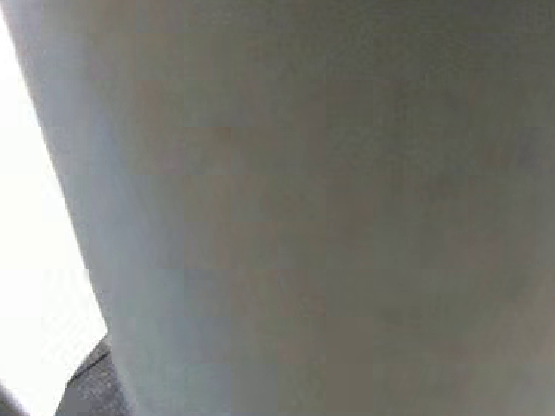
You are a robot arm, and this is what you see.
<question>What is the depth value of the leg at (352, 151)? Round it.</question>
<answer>0.04 meters</answer>
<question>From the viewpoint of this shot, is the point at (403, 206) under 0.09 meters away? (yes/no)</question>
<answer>Yes</answer>
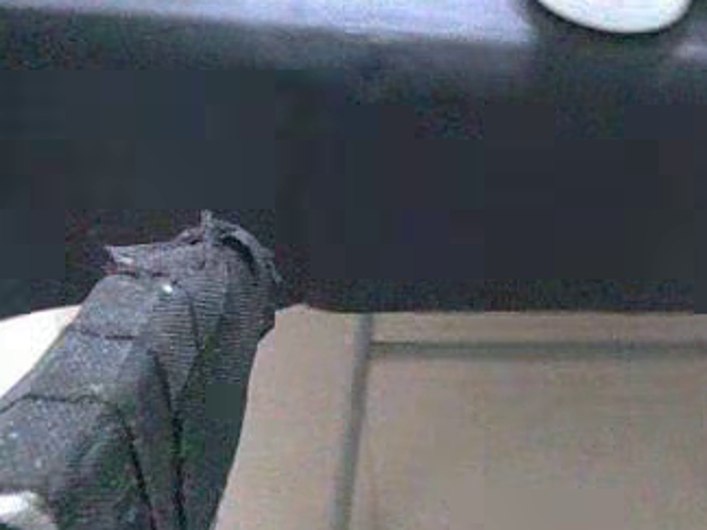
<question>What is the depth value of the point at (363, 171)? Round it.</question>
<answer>0.28 meters</answer>
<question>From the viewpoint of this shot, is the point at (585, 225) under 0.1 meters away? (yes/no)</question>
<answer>No</answer>
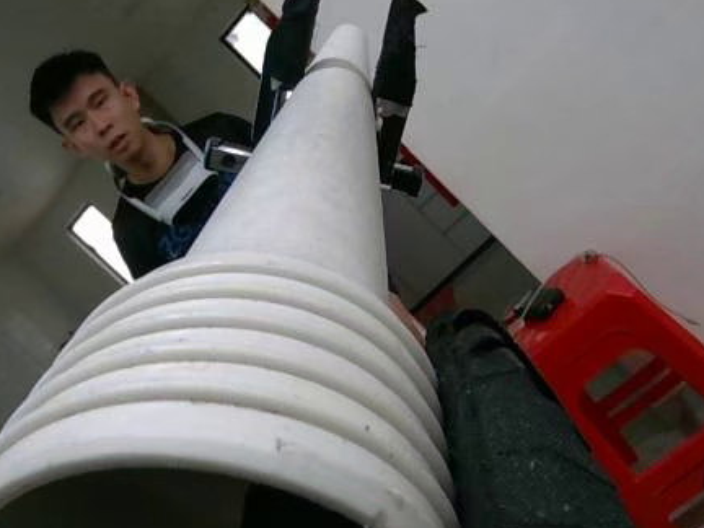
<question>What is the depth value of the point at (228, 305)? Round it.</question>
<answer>0.06 meters</answer>
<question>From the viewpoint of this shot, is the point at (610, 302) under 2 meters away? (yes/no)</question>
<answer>Yes</answer>
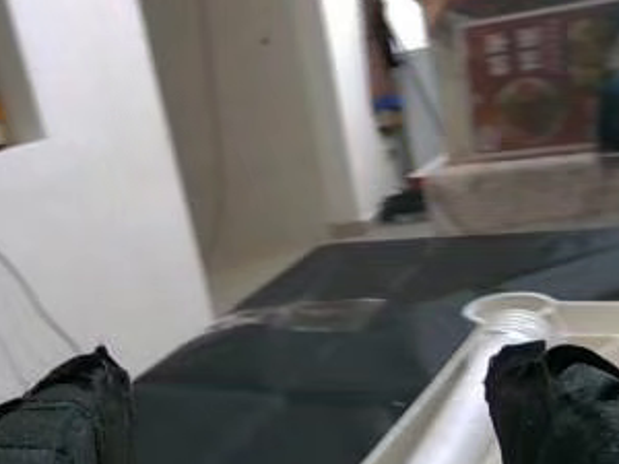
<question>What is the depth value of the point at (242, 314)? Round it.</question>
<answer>0.76 meters</answer>
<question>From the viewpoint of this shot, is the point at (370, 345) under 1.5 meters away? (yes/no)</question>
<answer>Yes</answer>
